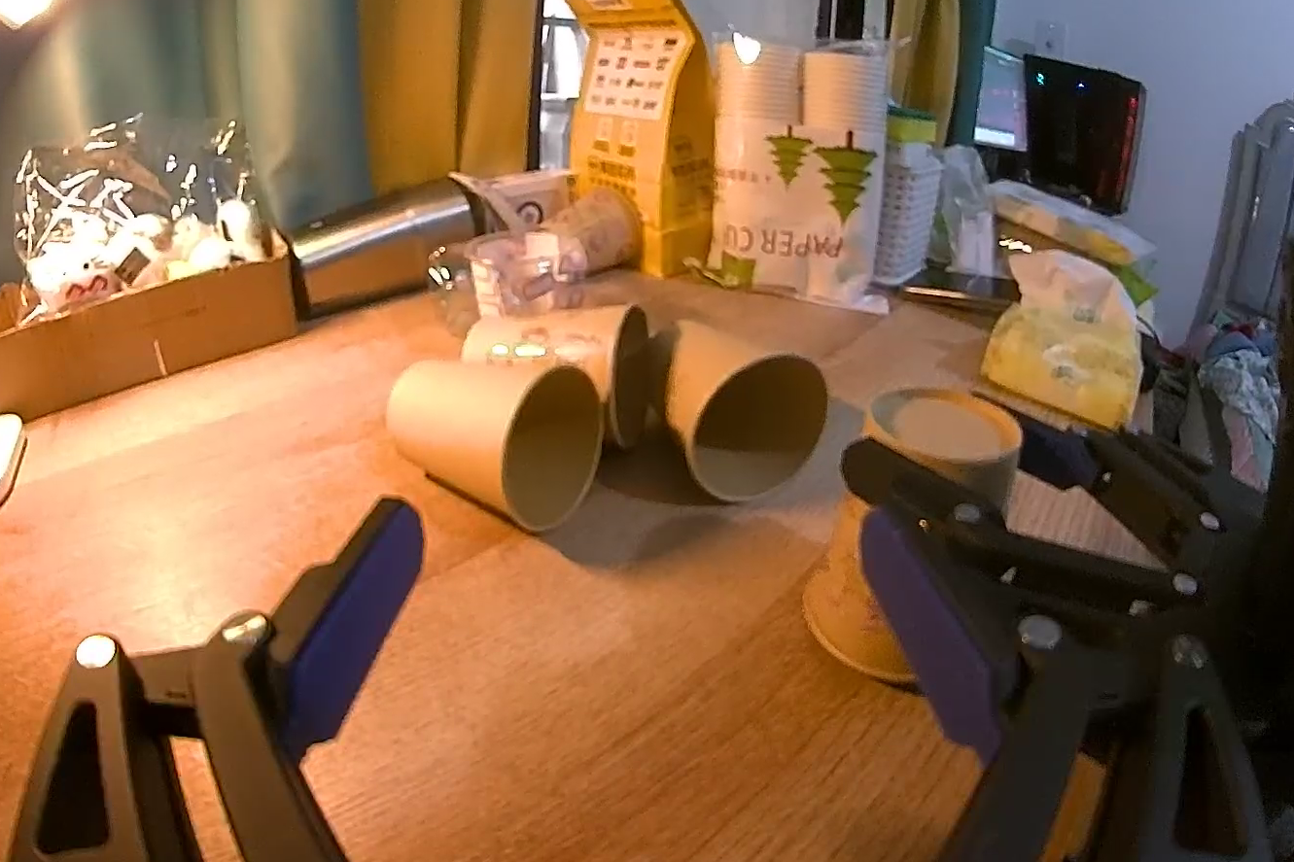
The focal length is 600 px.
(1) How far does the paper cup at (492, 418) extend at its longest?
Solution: About 9.6 cm, I think.
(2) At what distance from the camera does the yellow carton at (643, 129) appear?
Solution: Approximately 48.3 cm.
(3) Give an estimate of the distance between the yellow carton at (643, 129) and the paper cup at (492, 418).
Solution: Around 34.8 cm.
